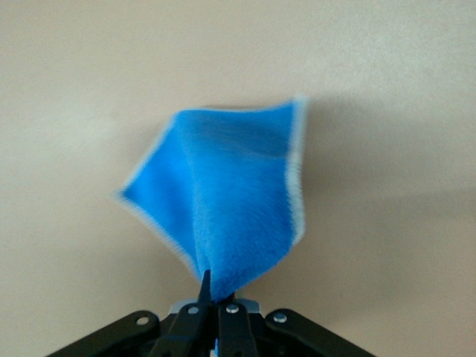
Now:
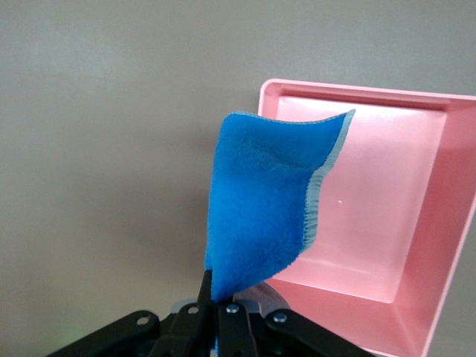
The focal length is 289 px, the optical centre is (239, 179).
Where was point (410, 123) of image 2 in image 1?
out of view
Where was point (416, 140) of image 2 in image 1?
out of view
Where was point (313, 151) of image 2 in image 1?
moved
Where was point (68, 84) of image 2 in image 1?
[146, 233]
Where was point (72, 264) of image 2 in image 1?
out of view
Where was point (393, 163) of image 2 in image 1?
out of view
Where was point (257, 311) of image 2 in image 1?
on the gripper
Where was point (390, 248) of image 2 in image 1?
out of view
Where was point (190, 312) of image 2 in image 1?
on the gripper
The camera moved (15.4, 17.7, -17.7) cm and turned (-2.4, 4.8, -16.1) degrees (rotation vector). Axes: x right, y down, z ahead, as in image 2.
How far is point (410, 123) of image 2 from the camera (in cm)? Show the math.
Match in image 1: out of view, so can't triangulate
Estimated depth ≈ 38.5 cm
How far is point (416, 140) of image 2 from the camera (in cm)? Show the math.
Match in image 1: out of view, so can't triangulate
Estimated depth ≈ 38.7 cm
